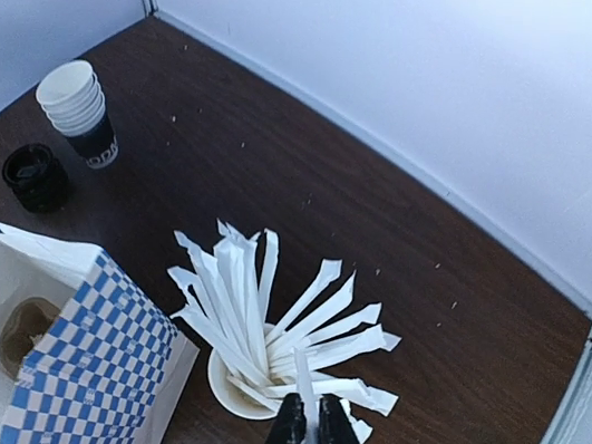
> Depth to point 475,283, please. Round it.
~48 centimetres
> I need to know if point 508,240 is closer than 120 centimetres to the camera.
yes
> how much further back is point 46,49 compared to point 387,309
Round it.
~21 centimetres
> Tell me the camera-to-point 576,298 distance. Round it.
~47 centimetres
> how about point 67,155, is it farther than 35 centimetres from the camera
yes
